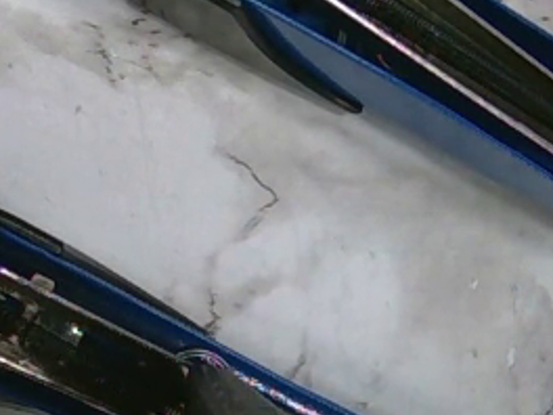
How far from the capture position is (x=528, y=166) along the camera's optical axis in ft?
0.602

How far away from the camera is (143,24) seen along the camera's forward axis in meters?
0.163

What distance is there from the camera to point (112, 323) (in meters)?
0.145

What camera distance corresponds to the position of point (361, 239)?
0.198m

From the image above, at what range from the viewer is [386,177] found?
0.199 meters

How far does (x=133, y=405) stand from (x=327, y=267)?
0.060 metres

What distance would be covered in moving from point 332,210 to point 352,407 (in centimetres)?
4.5

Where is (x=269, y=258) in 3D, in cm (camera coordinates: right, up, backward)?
(-0.2, -1.0, -18.5)

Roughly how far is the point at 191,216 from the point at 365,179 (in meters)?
0.041

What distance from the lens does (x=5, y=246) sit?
0.136m

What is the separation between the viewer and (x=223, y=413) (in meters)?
0.119

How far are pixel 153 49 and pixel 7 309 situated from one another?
0.056 metres

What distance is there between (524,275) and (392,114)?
6.7 cm

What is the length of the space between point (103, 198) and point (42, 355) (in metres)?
0.035

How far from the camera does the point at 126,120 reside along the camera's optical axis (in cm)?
16.4

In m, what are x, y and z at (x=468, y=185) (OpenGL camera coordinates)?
(0.040, 0.004, -0.212)

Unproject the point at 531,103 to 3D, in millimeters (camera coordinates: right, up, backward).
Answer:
(45, 19, -184)

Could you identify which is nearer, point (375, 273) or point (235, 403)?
point (235, 403)

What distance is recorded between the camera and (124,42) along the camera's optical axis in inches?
6.36
